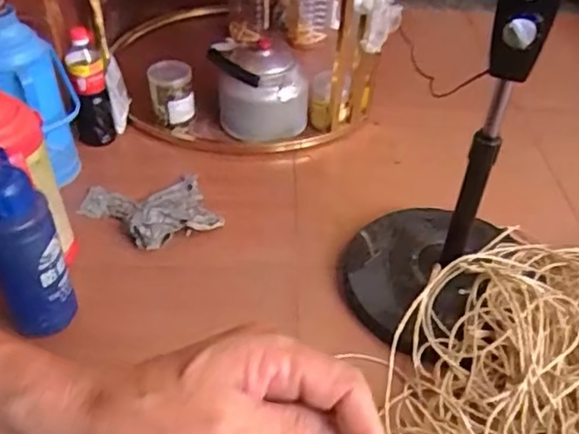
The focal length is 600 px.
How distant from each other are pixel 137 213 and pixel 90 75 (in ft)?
0.991

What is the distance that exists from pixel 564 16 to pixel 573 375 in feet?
3.477

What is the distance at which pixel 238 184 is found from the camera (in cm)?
122.8

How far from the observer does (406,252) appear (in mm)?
1055

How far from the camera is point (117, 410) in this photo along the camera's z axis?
0.267 metres

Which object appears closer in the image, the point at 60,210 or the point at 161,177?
the point at 60,210

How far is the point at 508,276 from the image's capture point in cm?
94.9

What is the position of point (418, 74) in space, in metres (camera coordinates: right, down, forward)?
(0.306, -0.340, 1.435)

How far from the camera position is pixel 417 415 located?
85.7 centimetres

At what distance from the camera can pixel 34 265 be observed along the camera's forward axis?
0.867 meters

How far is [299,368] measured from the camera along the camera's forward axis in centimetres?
28.0

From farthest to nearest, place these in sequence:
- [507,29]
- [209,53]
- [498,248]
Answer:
[209,53] → [498,248] → [507,29]

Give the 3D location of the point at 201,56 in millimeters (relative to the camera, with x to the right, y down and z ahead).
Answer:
(-191, -351, 1314)

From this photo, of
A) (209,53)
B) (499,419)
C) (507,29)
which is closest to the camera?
(507,29)

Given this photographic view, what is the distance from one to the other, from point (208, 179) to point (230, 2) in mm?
663

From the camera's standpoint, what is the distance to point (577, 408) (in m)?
0.826

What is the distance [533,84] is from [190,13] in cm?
95.6

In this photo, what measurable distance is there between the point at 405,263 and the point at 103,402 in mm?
826

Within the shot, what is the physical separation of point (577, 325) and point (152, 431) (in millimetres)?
795

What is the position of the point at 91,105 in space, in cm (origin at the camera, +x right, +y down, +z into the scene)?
(-41.0, -23.0, 124.4)

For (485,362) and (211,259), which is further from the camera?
(211,259)

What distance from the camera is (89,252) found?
1.136m

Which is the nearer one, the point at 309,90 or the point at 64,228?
the point at 64,228
